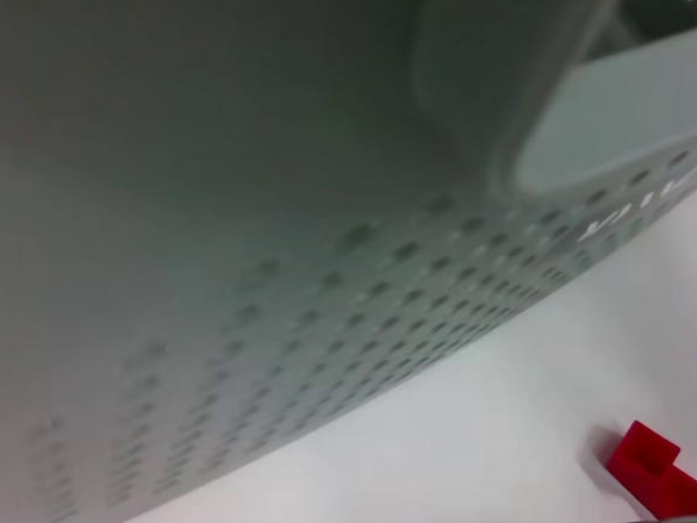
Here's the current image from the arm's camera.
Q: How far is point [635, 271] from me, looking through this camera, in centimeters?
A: 26.8
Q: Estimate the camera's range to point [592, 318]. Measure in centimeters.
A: 25.2
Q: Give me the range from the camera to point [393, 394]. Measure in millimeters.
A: 216
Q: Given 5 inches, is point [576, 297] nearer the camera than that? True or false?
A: False
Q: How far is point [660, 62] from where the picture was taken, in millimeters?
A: 70
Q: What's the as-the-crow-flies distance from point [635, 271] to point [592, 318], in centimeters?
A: 3.1
